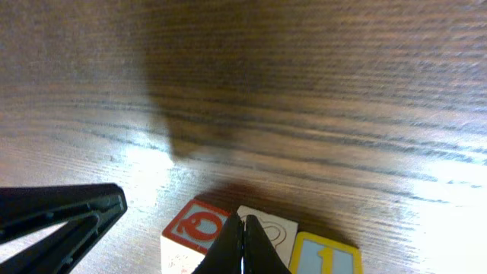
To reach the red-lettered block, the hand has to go left.
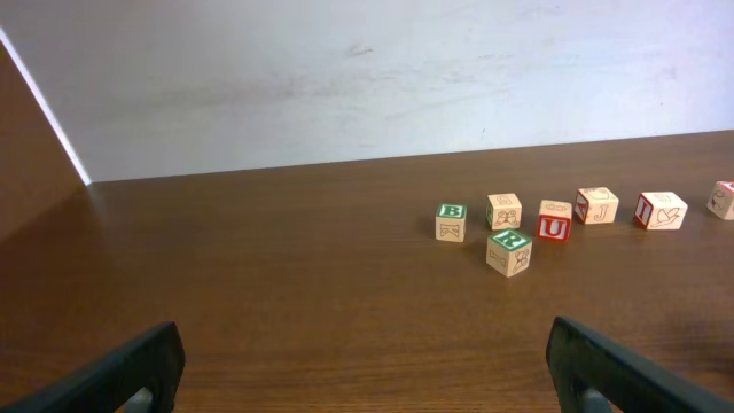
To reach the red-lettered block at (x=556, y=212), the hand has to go right.
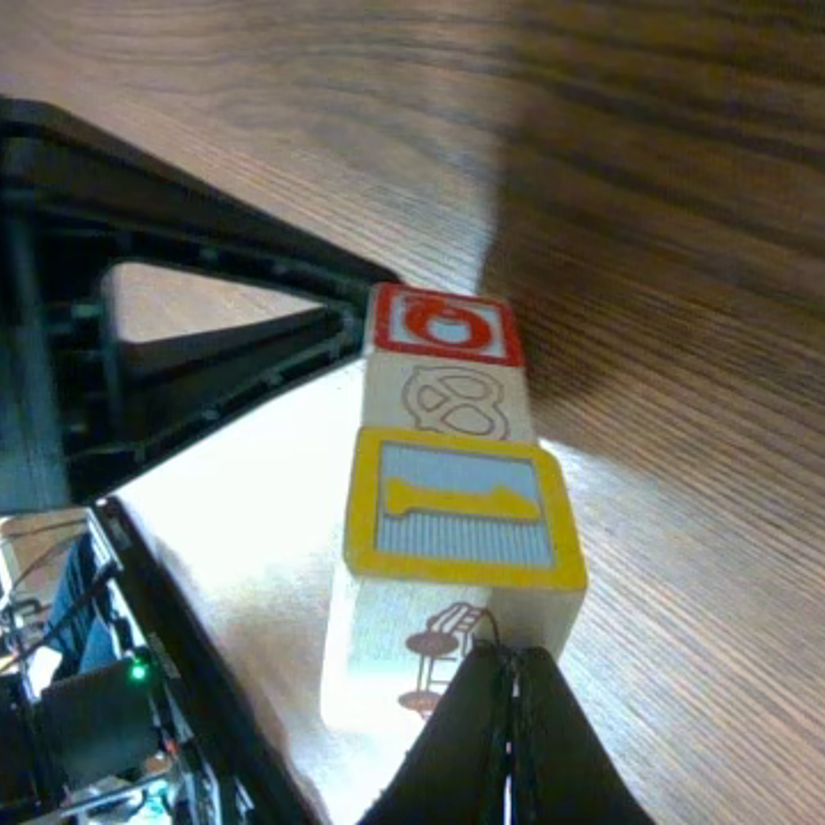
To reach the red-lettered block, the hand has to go left.
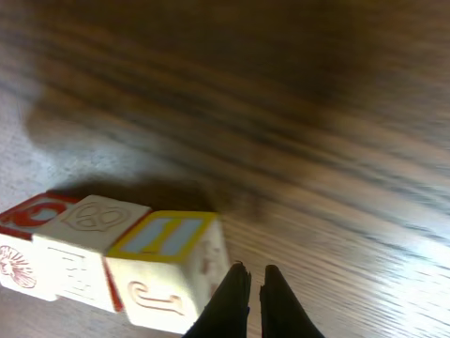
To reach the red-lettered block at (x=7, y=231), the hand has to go left.
